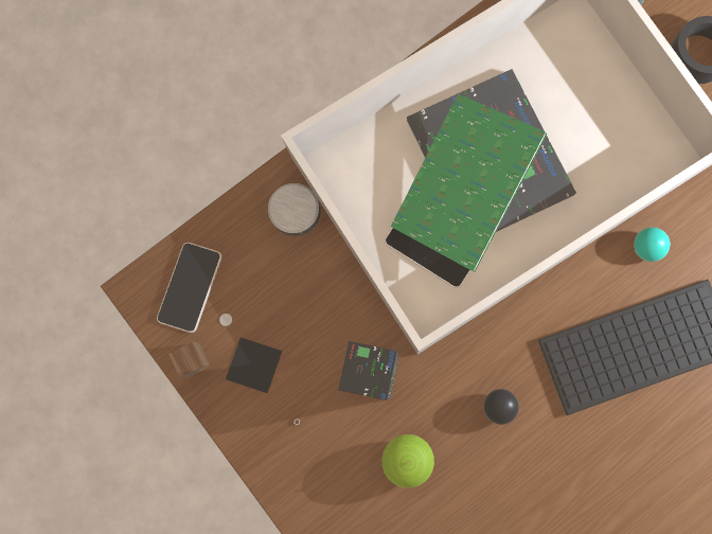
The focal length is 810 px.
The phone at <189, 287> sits 1.37 metres from the camera.
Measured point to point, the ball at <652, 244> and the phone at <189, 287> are 0.76 metres apart.
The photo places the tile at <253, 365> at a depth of 1.35 metres.
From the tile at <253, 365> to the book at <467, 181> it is 0.46 metres.
